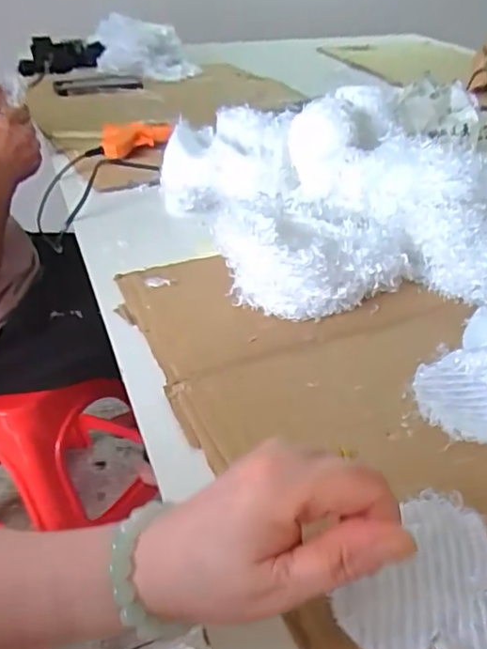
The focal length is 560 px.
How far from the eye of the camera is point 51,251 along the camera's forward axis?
1.11m

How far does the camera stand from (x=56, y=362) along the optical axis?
3.307 feet

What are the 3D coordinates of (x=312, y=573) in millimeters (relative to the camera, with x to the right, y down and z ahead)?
(25, 90, 186)

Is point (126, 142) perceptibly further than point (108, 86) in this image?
No

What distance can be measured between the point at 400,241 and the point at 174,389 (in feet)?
0.96

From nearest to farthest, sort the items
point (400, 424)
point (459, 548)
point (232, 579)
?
point (232, 579), point (459, 548), point (400, 424)

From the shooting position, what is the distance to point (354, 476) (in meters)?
0.19

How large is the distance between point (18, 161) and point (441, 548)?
84.6 centimetres

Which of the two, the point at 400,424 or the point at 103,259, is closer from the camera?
the point at 400,424

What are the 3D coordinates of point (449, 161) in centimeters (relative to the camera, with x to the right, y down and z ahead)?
(20.5, -15.5, 56.7)

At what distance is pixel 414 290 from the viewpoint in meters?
0.55

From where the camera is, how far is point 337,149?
2.396 feet

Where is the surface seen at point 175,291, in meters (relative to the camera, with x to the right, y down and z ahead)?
(-0.061, -0.026, 0.562)

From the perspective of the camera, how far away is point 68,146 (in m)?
1.03

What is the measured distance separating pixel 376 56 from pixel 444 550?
6.063ft

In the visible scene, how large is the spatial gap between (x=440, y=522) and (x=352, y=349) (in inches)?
7.75

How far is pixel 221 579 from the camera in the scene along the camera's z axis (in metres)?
0.19

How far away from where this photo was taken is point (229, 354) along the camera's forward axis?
1.518 feet

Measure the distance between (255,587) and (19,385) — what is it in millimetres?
907

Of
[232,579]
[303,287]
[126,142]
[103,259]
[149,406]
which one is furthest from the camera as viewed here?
[126,142]

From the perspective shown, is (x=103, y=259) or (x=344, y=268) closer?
(x=344, y=268)

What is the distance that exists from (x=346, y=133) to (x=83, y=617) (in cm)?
65.9

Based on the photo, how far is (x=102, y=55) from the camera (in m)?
1.64
